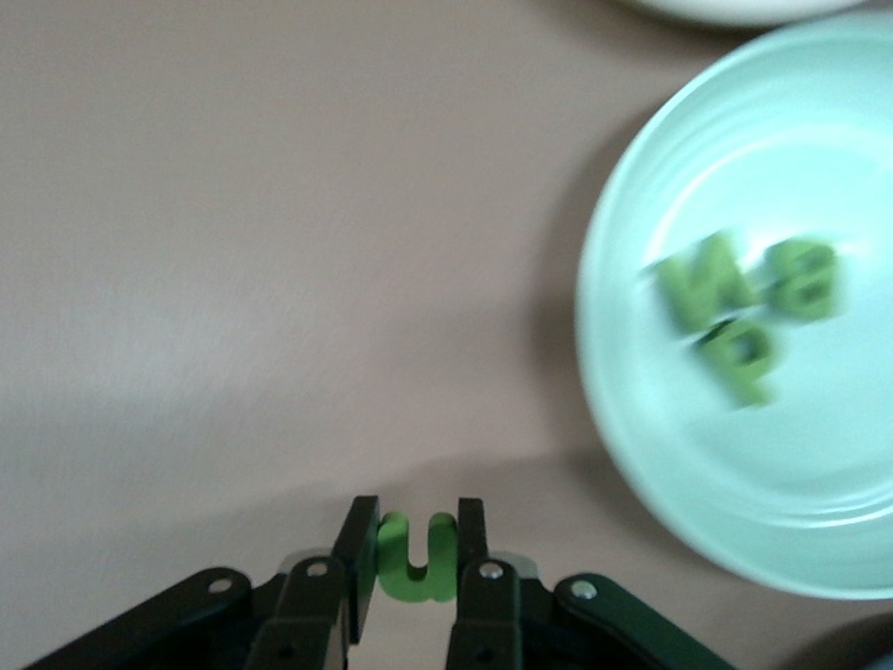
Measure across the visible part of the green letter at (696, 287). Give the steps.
True size ≈ 2.6 cm
Edges: (669, 302), (736, 267)
Apparent size = sqrt((736 - 669)^2 + (302 - 267)^2) = 76 px
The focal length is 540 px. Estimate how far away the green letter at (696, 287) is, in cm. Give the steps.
Distance from the camera = focal length * true size / apparent size = 540 * 2.6 / 76 = 18.5 cm
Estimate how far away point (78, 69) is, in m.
0.195
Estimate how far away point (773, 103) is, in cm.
19.2
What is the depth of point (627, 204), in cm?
17.7
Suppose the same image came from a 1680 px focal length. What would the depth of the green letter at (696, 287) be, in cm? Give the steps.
Distance from the camera = focal length * true size / apparent size = 1680 * 2.6 / 76 = 57.5 cm
